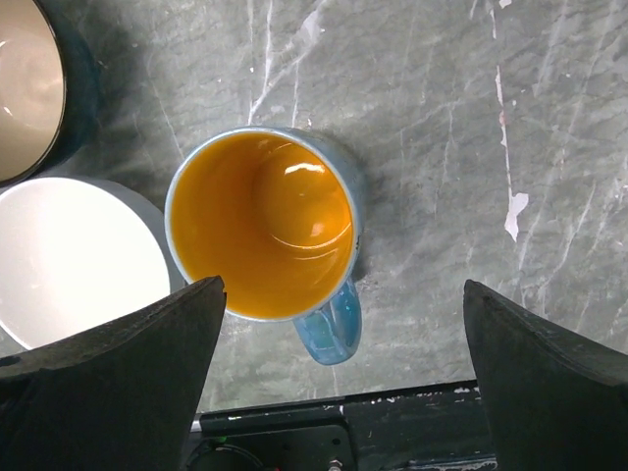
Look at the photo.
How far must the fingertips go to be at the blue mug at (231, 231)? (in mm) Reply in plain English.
Measured at the fingertips, my distance to the blue mug at (231, 231) is 112 mm.
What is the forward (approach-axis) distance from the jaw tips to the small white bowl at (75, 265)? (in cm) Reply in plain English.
To be level with the small white bowl at (75, 265), the gripper must still advance 6.9 cm.
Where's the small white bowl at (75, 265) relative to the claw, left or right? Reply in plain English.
To center on the small white bowl at (75, 265), the arm must translate left.
